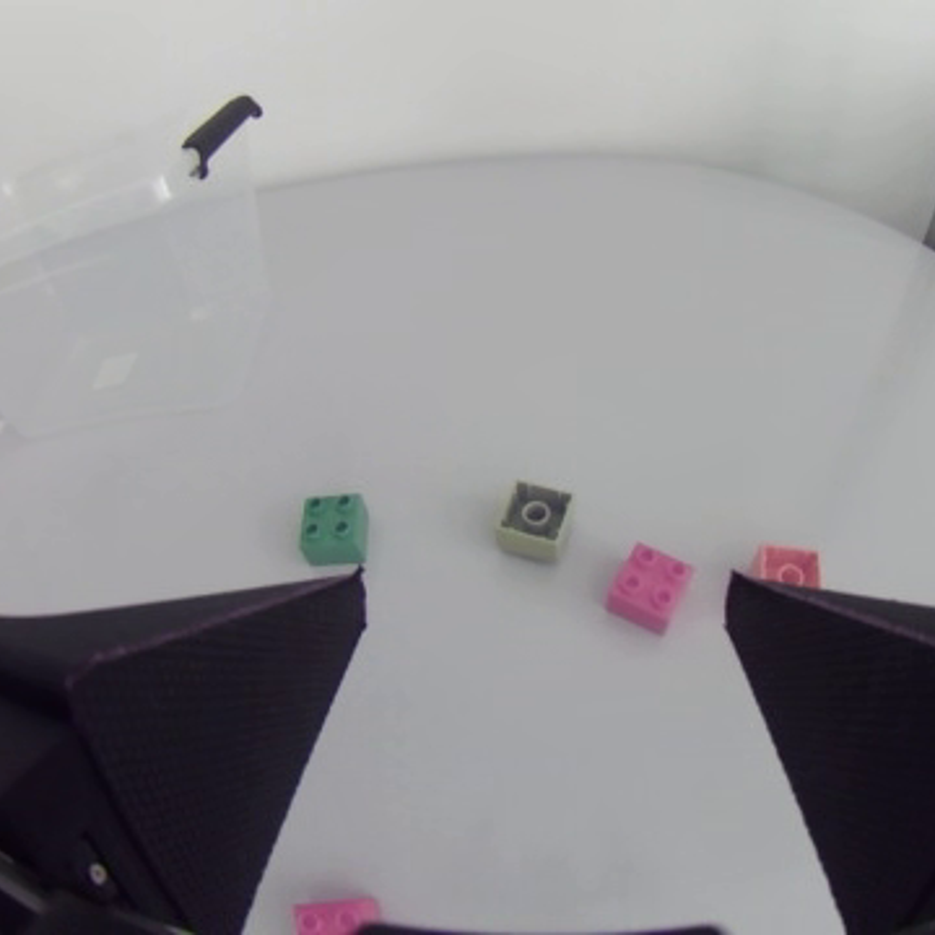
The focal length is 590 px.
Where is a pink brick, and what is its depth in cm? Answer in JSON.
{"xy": [648, 585], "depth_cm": 26.4}
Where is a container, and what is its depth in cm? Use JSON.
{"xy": [94, 299], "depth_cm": 24.5}
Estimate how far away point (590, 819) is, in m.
0.209
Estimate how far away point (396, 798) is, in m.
0.212
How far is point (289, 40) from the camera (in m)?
0.501
